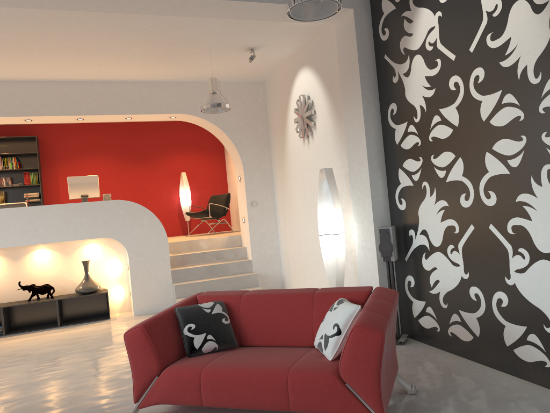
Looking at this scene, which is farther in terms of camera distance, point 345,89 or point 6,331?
point 6,331

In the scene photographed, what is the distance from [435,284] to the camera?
4240 mm

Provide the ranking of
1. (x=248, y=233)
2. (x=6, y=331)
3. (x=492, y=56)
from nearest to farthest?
(x=492, y=56)
(x=6, y=331)
(x=248, y=233)

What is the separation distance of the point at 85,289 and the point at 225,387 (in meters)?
4.64

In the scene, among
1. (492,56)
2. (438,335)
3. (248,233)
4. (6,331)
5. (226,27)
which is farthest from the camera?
(248,233)

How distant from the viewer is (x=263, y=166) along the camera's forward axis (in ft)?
25.8

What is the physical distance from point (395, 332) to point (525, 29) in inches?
88.0

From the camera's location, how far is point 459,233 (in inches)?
154

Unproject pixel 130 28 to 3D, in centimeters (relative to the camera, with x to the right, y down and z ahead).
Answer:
(-158, -195, 522)

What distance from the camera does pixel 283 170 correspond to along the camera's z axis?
7.46 metres

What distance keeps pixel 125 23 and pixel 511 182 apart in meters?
4.09

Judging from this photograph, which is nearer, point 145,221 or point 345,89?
point 345,89

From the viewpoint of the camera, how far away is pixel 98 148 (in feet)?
32.2

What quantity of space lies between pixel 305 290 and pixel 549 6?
98.7 inches

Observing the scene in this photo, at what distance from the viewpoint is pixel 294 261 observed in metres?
7.34

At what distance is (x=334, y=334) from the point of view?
3.05 meters

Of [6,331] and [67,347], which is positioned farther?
[6,331]

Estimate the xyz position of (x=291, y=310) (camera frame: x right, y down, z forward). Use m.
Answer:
(0.13, 0.78, 3.56)

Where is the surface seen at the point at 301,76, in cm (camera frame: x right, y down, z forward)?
(36, -178, 654)

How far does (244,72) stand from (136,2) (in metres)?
3.20

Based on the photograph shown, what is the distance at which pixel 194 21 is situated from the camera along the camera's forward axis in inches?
205

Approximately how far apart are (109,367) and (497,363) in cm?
346

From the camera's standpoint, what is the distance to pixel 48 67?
6.23 metres
